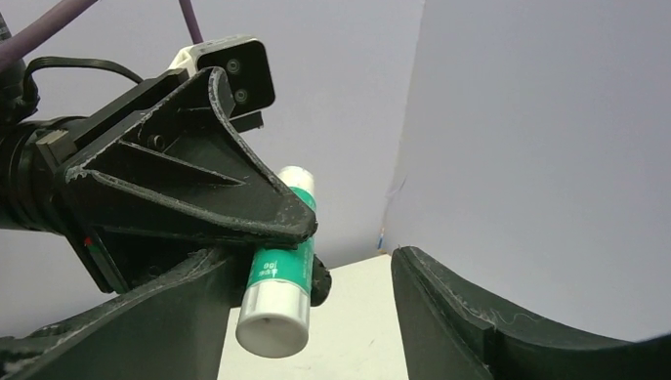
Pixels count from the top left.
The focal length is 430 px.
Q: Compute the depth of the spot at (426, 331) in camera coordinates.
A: approximately 10.6 cm
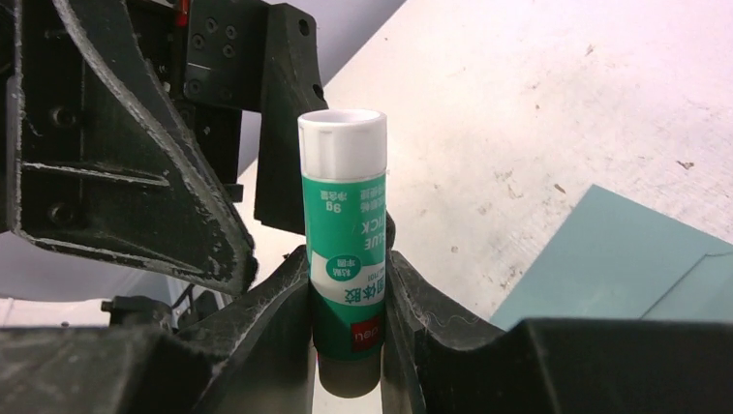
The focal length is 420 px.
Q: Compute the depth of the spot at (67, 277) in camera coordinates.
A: approximately 69.2 cm
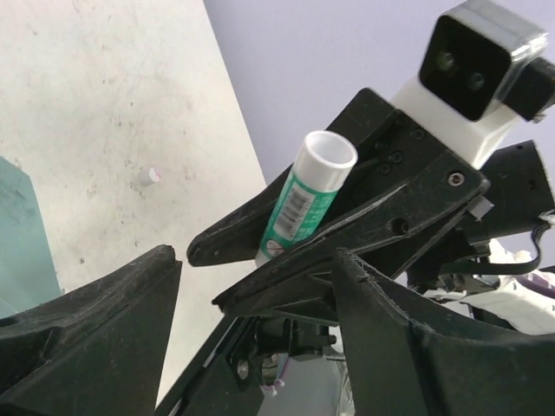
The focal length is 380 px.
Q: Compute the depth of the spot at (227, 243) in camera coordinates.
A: approximately 16.6 cm
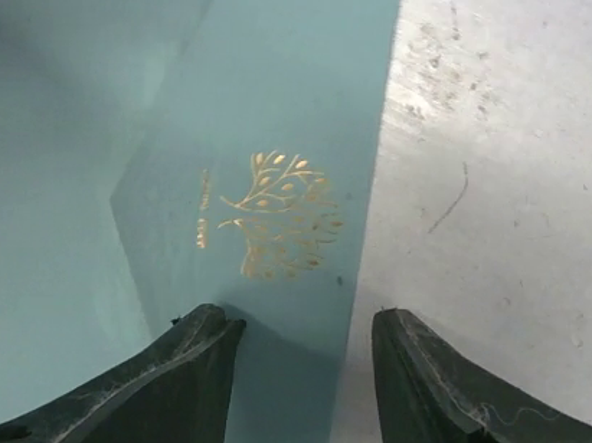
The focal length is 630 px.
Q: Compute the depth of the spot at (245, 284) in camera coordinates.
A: approximately 15.4 cm
